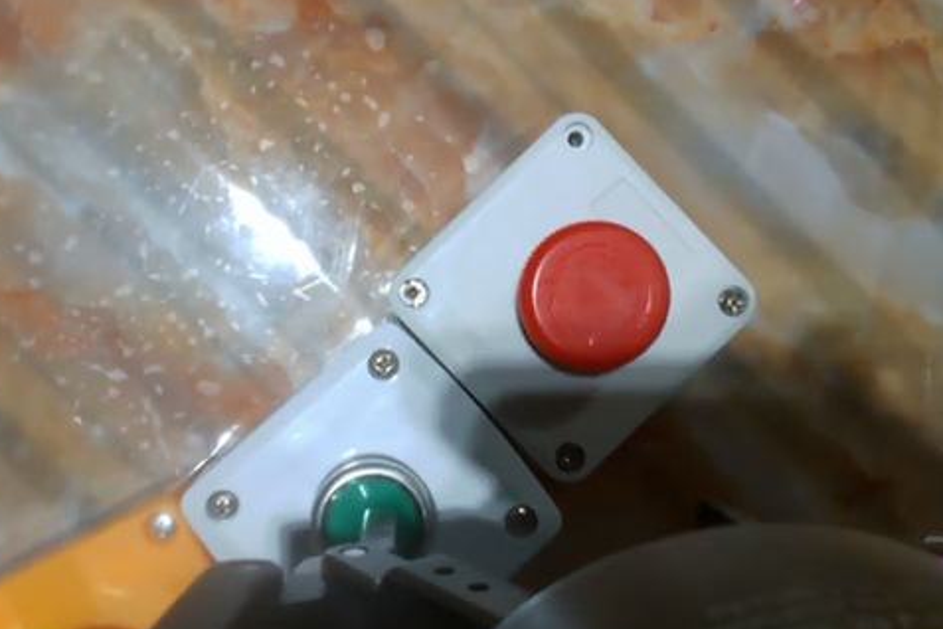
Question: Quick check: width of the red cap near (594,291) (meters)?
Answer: Somewhere near 0.034 m.

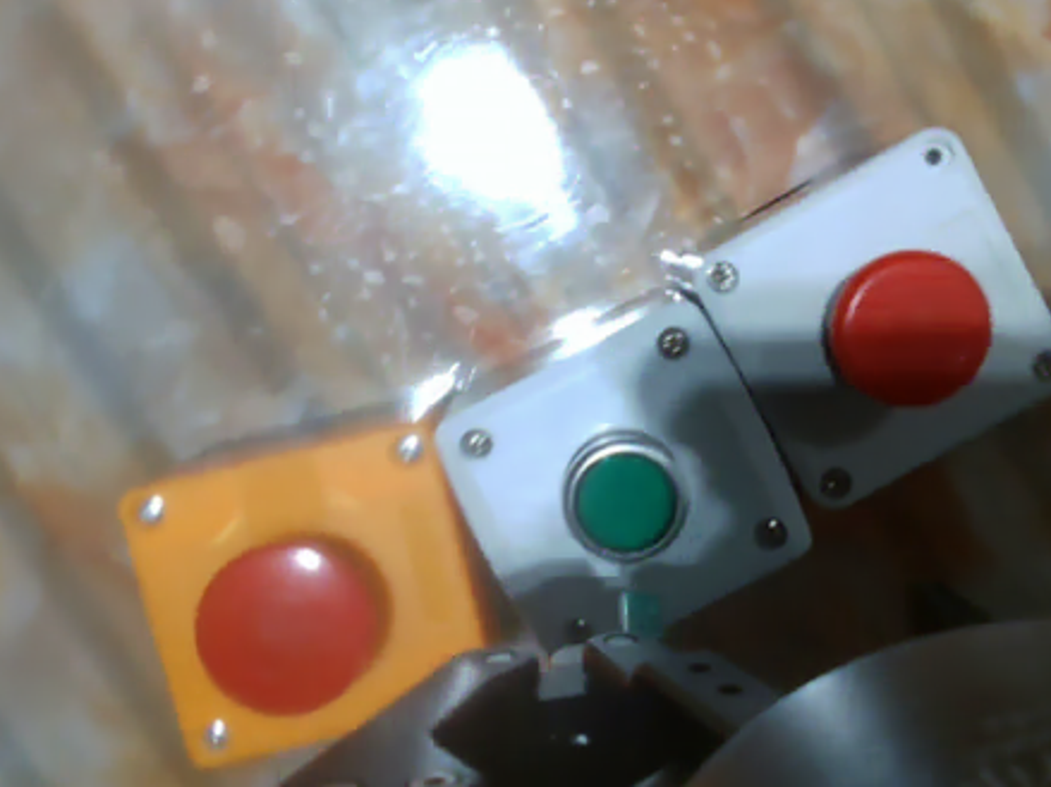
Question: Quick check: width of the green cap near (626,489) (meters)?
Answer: Somewhere near 0.023 m.

